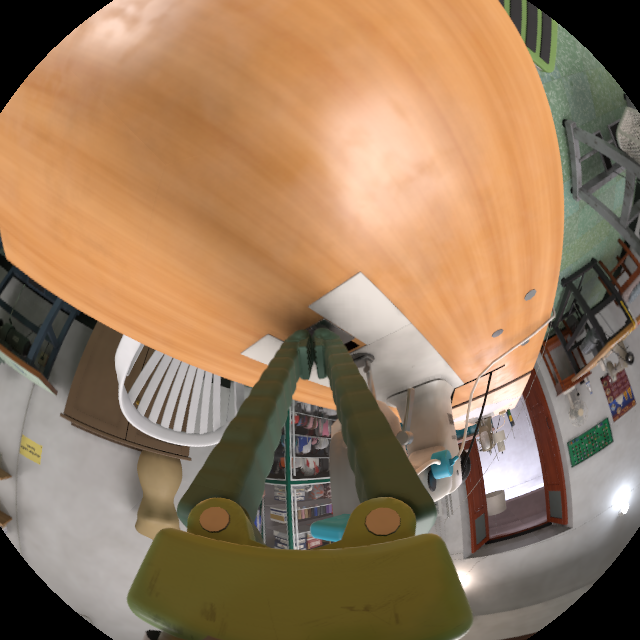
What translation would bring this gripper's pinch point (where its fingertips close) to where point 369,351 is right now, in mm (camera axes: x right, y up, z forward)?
(68, -9, 46)

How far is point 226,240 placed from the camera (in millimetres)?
147

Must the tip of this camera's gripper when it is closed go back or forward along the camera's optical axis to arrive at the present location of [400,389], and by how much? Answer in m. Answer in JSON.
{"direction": "forward", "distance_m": 0.175}

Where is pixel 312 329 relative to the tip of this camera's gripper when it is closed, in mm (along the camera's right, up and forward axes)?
(-1, 21, -2)

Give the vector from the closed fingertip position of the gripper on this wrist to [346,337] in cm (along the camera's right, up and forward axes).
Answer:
(3.6, 1.1, 1.7)

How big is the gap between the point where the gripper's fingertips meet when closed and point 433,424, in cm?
29.6

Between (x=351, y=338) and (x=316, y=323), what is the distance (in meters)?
0.049

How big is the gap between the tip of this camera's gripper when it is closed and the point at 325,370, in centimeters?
3.8

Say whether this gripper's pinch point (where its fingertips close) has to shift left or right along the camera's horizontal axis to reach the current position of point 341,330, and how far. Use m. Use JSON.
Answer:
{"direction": "right", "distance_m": 0.029}

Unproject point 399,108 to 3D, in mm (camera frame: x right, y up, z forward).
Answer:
(43, 114, 81)

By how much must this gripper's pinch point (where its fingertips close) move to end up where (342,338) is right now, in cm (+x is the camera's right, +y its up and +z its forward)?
(3.2, 1.0, 1.8)

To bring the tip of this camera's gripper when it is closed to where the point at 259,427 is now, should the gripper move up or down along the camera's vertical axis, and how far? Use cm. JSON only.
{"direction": "down", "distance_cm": 1.8}

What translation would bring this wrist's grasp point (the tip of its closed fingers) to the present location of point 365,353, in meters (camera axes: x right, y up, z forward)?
(0.064, -0.012, 0.049)

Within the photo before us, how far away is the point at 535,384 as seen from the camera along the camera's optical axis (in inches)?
79.00

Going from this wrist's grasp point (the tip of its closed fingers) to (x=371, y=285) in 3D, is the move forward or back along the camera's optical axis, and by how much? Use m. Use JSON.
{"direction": "back", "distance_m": 0.043}

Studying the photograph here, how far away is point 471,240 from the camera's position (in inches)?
5.97

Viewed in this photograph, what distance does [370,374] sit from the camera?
267 mm

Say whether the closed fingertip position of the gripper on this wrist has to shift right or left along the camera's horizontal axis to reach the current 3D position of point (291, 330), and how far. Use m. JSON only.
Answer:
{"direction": "left", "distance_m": 0.023}
